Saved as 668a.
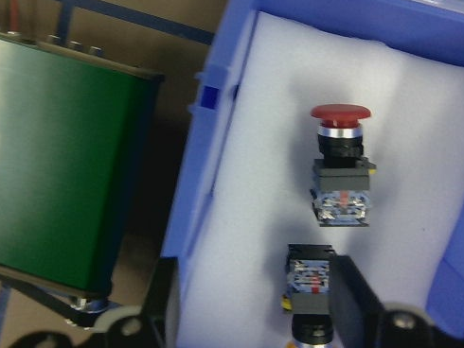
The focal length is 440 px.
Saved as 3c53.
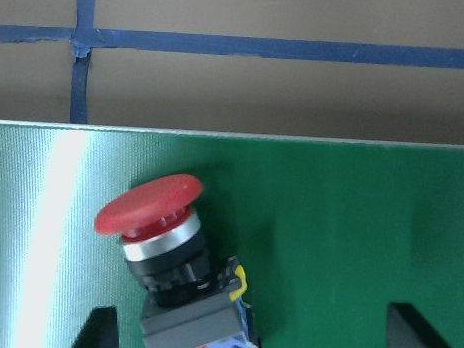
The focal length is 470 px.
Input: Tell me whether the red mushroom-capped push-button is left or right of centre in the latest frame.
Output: left
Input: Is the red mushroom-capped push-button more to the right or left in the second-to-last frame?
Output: right
